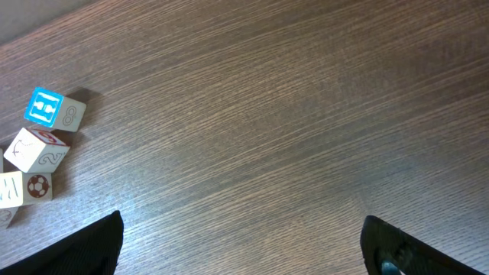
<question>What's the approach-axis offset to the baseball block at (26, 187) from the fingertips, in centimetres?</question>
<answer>Approx. 10.2 centimetres.</answer>
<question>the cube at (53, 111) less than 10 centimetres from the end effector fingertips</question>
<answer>Nope.</answer>
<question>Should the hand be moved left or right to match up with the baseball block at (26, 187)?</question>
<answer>Left.</answer>
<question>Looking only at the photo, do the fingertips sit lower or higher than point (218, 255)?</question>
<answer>Higher.</answer>
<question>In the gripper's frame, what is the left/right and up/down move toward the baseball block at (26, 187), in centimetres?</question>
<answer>Left by 18.8 centimetres and down by 5.7 centimetres.</answer>
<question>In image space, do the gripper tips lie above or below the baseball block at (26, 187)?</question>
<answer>Below.</answer>
